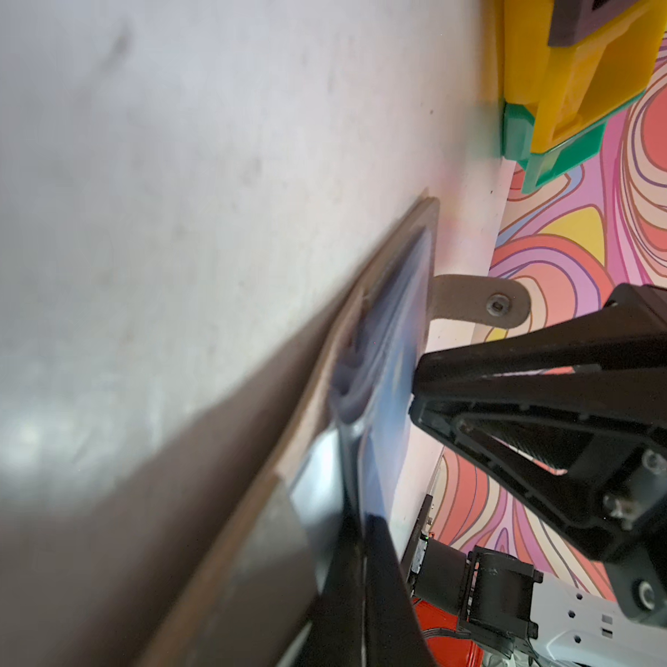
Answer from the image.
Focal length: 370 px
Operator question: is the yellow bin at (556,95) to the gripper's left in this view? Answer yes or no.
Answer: no
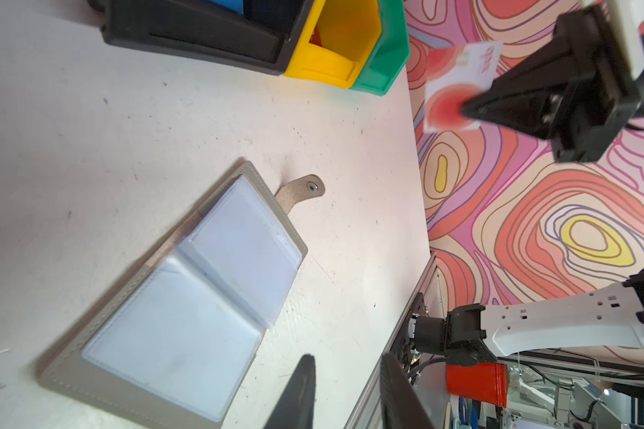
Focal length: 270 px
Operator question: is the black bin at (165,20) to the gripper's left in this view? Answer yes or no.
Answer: yes
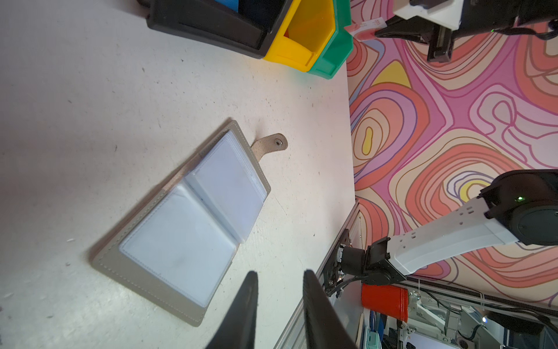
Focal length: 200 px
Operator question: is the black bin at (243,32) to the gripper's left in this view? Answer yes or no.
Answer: yes
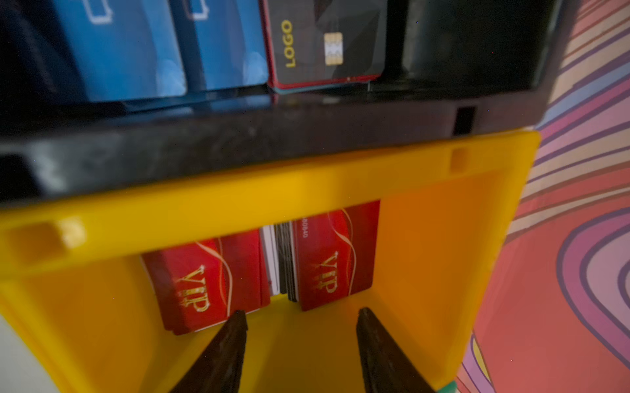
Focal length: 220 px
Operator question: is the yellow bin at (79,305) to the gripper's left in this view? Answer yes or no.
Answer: yes
